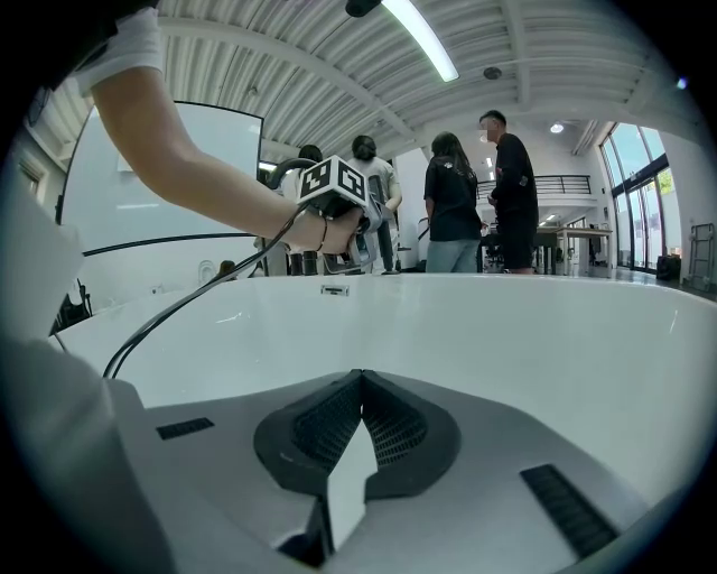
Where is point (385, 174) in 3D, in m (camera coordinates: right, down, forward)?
(0.138, -0.722, 0.953)

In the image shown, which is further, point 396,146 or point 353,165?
point 396,146

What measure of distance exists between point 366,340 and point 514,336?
28.2 cm

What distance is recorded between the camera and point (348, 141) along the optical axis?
2499 mm

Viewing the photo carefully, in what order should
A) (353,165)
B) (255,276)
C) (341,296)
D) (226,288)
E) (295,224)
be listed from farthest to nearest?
(255,276) → (353,165) → (226,288) → (341,296) → (295,224)

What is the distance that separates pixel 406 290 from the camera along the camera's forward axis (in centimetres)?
31.1

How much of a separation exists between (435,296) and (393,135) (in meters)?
3.430

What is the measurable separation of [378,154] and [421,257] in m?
2.174

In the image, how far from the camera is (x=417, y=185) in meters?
2.864

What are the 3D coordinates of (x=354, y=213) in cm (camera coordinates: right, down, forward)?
(-1.5, -11.7, 25.3)

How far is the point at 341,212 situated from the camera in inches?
10.10

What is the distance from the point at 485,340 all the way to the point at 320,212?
0.334 m

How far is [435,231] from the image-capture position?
977mm

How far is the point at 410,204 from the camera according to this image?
2.923 m

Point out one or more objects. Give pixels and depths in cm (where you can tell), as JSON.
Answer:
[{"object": "bathtub", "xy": [504, 338], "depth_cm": 20.8}, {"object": "thin grey cable", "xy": [169, 315]}]

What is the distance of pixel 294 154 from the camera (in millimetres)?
2470

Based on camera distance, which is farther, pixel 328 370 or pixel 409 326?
pixel 328 370

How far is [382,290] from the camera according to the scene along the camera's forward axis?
342 millimetres
